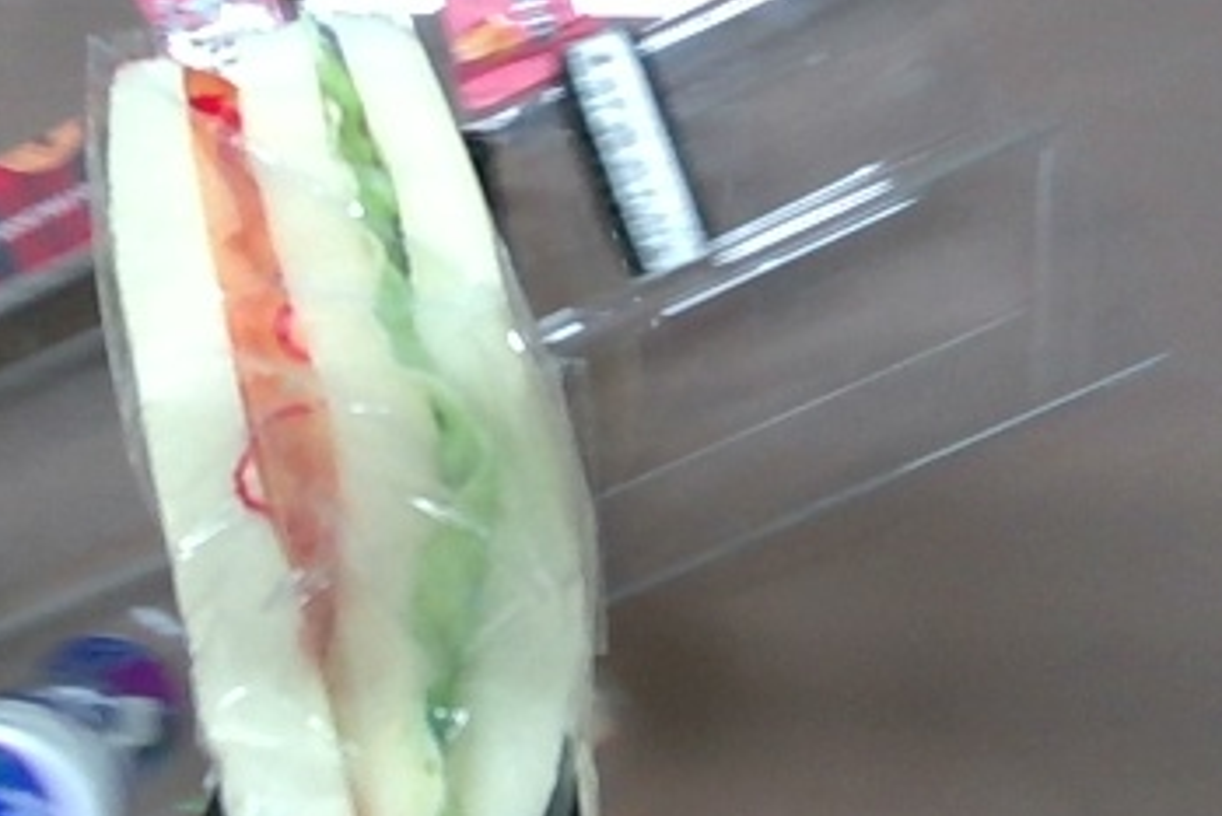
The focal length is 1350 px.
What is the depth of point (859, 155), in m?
0.534
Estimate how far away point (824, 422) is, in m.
0.544
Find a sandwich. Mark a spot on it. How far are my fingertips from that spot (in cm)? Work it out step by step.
Where the fingertips would meet: at (414, 795), depth ≈ 15.5 cm
Sandwich: at (337, 390), depth ≈ 14.1 cm
Ahead = object depth − fingertip depth = 14.1 − 15.5 = -1.4 cm
Right of the fingertips ≈ -0.7 cm
Down from the fingertips ≈ -4.7 cm
Total distance = √(ahead² + right² + down²) = √((-1.4)² + (-0.7)² + (-4.7)²) = 5.0 cm
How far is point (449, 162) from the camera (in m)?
0.160
